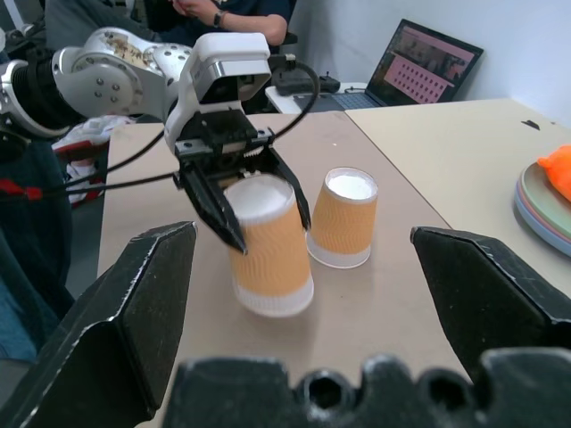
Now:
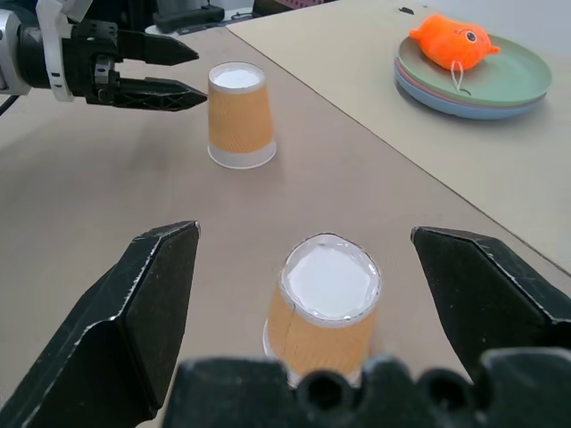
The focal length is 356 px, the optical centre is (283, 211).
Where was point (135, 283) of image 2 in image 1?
on the gripper
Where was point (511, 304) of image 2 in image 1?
on the gripper
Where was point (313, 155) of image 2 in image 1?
[414, 271]
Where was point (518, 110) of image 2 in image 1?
out of view
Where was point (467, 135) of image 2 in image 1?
out of view
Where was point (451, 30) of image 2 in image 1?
out of view
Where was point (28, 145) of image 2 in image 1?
[157, 199]
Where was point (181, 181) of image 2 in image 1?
hidden
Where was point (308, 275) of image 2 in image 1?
out of view
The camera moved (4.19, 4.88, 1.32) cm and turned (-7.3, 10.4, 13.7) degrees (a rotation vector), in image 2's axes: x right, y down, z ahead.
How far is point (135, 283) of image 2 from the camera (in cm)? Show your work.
Match in image 1: it moves with the camera, so can't triangulate
Depth by eye ~ 6.3 cm
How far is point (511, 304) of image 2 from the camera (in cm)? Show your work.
Match in image 1: it moves with the camera, so can't triangulate
Depth by eye ~ 6.4 cm
